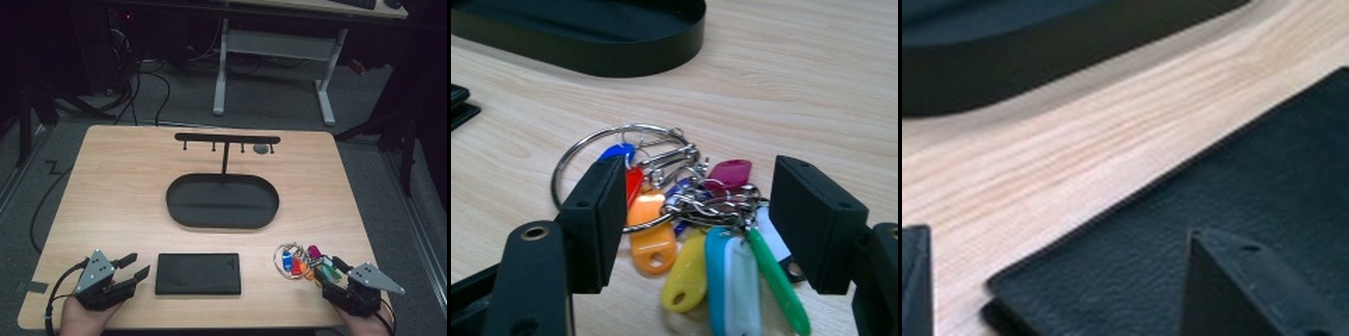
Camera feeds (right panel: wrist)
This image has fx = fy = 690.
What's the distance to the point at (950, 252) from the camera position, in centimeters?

20.0 centimeters

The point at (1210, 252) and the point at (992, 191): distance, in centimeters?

13.9 centimeters

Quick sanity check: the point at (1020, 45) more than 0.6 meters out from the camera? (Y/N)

N

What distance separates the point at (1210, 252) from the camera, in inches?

3.8 inches

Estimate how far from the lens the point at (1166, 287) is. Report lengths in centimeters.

19.2 centimeters

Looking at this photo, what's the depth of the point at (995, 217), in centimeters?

21.5 centimeters

